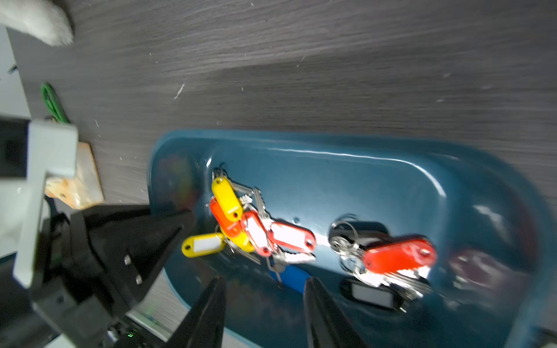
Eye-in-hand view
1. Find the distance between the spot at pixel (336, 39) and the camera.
around 144 millimetres
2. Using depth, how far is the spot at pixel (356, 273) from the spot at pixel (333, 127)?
around 121 millimetres
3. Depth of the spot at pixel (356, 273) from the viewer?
around 172 millimetres
